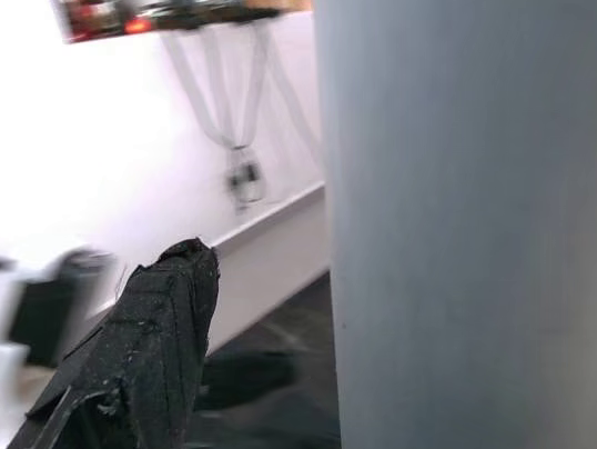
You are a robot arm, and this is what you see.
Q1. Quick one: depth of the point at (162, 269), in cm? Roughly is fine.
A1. 9 centimetres

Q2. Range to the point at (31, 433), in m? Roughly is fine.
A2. 0.06 metres

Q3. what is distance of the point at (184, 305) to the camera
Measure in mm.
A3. 84 millimetres

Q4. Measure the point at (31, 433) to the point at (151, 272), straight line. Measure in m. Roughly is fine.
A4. 0.03 metres

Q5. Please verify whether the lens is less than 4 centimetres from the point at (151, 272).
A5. no

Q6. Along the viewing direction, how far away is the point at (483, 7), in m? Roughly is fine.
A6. 0.04 metres

